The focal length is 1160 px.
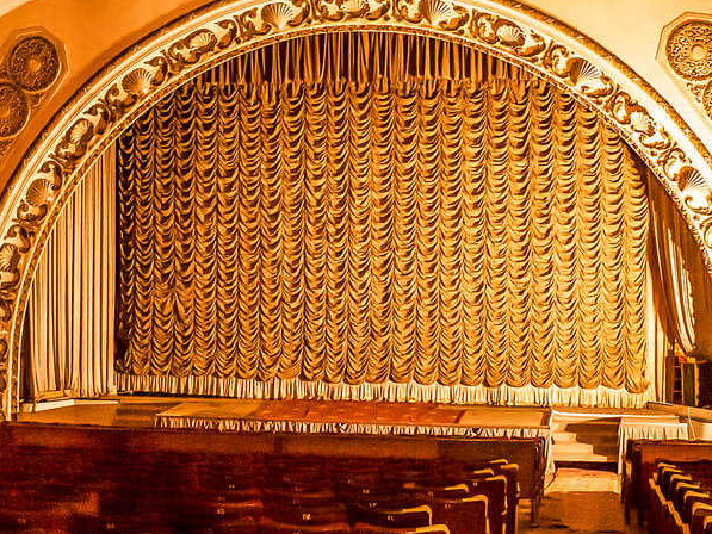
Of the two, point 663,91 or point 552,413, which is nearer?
point 663,91

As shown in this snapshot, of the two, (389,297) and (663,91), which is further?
(389,297)

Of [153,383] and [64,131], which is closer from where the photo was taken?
[64,131]

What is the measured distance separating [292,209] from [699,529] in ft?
40.4

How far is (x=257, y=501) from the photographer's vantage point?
511cm

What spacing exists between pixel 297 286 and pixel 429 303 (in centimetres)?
199

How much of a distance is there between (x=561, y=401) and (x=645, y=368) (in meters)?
1.23

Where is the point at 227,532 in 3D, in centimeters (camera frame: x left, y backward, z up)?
(46, -419, -95)

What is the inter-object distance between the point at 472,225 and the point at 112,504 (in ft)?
38.9

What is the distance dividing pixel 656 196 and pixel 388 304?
13.3 feet

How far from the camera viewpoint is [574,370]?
16.1 m

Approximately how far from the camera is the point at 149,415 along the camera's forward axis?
50.9 ft

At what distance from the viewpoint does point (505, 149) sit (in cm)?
1631

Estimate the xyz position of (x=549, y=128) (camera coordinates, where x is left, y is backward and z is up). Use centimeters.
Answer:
(-267, -1608, 192)

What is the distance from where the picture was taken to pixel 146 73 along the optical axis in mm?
13850

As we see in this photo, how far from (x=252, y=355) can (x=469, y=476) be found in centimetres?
1078

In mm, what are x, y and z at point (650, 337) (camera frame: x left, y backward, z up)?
(-4022, -16009, -965)

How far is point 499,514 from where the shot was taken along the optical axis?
6524 millimetres

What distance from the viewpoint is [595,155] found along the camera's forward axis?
52.4ft

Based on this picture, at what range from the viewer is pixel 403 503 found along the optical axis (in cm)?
522

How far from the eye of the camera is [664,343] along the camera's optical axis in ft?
52.5
